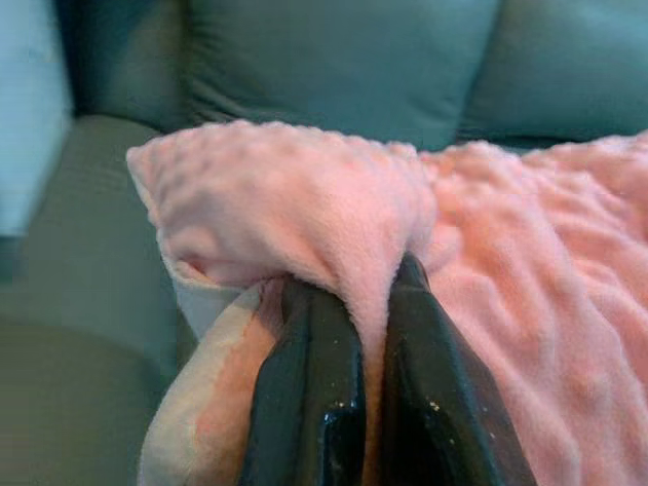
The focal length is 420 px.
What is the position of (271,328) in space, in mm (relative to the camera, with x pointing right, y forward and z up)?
(-11, 89, -18)

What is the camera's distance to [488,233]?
119mm

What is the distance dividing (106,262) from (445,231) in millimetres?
394

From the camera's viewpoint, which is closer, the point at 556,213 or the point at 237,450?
the point at 237,450

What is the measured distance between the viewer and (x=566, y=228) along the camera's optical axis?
0.137 m

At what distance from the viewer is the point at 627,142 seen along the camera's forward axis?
178 mm

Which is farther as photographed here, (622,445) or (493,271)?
(493,271)

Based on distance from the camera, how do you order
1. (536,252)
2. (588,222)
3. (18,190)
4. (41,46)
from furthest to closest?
(41,46)
(18,190)
(588,222)
(536,252)

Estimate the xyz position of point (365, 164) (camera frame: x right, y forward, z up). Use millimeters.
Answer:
(11, 105, 20)

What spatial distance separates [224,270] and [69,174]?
473mm

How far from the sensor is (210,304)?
0.379 feet

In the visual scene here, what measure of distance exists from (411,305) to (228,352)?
40 mm

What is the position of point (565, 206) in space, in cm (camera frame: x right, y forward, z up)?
(8.7, 14.7, 1.3)

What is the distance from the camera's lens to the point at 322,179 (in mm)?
92

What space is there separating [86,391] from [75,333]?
0.051 meters

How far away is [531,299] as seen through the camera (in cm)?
10.1

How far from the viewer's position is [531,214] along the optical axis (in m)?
0.127

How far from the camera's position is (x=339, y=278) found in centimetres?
7.6

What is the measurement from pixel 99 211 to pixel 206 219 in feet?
1.364

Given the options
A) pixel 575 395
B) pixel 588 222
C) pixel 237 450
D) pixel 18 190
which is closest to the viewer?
pixel 237 450

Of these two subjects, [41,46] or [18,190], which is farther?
[41,46]

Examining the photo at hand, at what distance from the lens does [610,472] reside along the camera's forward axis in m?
0.082

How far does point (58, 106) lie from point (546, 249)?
655mm
